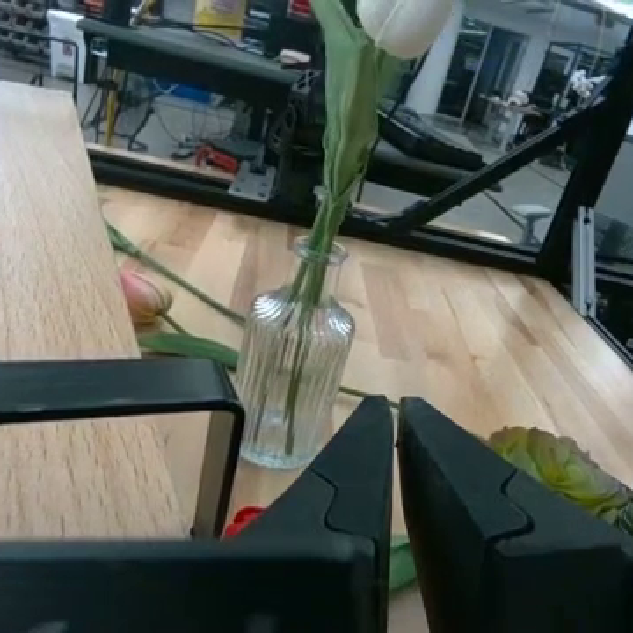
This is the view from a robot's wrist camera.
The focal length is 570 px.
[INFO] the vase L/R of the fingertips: left
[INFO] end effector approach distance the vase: 196 millimetres
